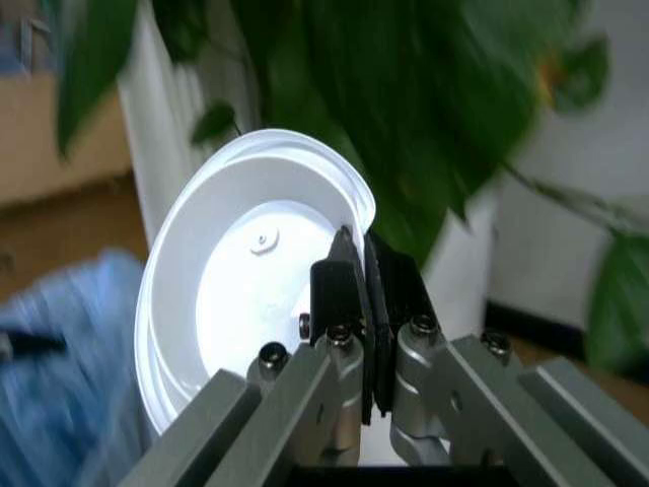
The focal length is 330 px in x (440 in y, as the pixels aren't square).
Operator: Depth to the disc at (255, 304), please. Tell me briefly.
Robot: 157 millimeters from the camera.
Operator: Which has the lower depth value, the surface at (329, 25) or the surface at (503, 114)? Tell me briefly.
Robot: the surface at (503, 114)
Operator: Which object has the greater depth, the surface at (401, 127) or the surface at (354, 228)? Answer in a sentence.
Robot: My answer is the surface at (401, 127).
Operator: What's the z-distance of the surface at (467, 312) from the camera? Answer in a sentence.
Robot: That's 440 millimeters.
